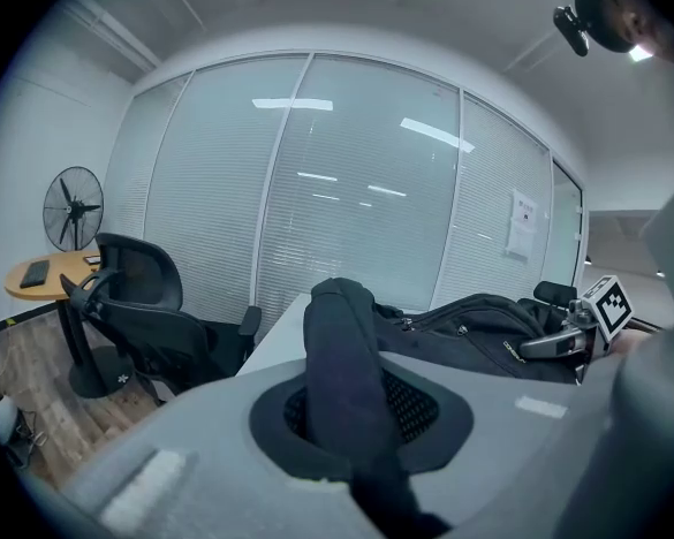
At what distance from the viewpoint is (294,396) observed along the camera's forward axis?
0.070 m

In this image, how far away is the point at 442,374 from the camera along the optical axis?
0.231 ft

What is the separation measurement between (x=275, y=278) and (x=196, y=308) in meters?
0.654

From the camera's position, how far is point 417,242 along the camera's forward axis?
3.022 ft

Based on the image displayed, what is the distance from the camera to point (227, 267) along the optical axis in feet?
3.166

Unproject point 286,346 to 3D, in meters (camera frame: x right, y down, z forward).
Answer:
(-0.152, 0.226, 0.483)

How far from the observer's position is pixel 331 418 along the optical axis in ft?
0.212

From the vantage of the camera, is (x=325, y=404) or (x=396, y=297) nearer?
(x=325, y=404)

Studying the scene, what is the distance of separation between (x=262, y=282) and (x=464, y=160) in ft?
4.843

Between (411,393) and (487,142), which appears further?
(487,142)

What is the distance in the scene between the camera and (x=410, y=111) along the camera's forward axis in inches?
31.21

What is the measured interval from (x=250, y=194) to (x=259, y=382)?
1.058 metres

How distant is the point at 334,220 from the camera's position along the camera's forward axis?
0.917 metres

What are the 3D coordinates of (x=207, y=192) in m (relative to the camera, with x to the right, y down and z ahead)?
(-0.805, -0.469, 0.901)

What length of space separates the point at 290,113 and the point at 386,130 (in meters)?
0.580

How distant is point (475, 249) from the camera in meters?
0.918
